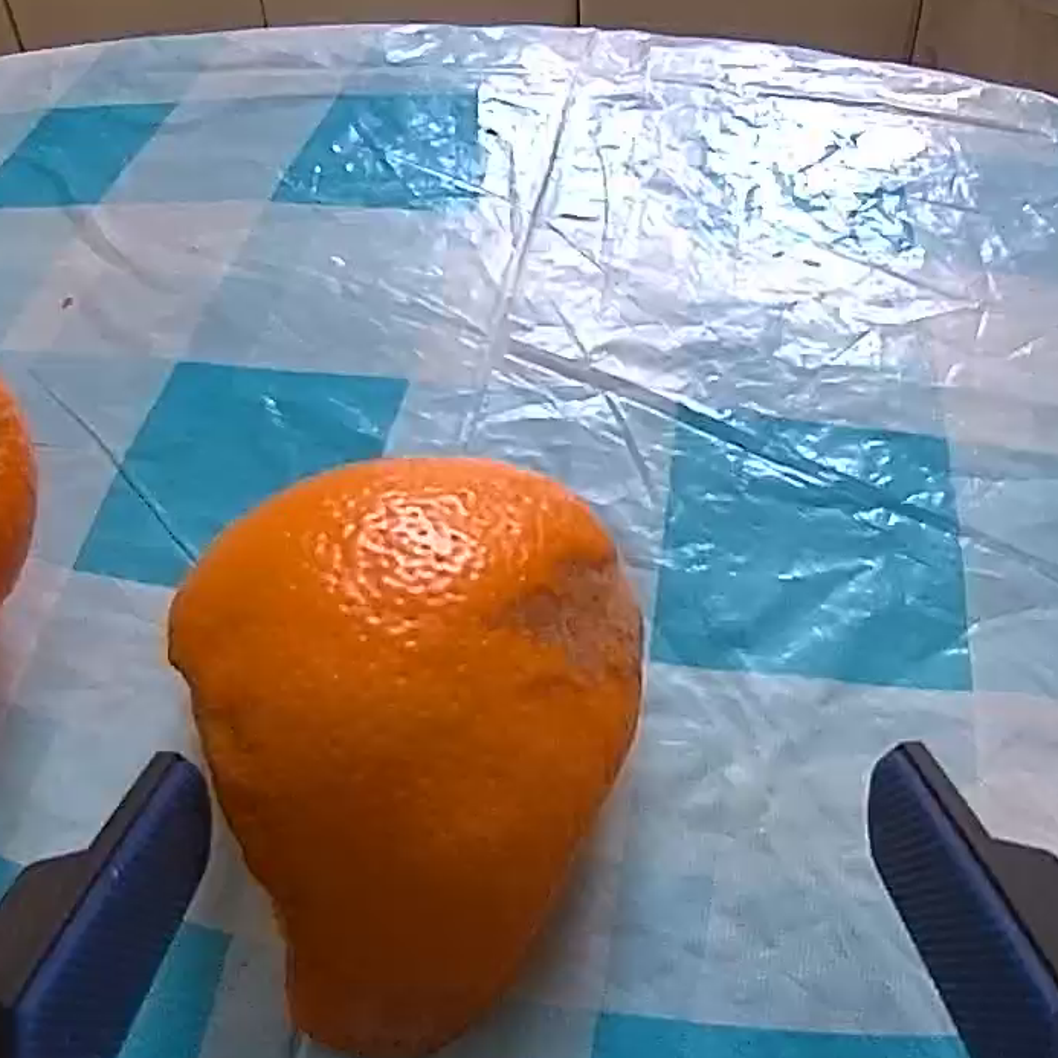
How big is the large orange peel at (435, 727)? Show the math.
Real size: about 7.5 cm
Opposite edges: (348, 466), (520, 980)
Size in pixels = sqrt((520 - 348)^2 + (980 - 466)^2) = 542 px
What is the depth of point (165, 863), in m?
0.100
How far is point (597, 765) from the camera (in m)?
0.117
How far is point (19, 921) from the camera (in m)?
0.077
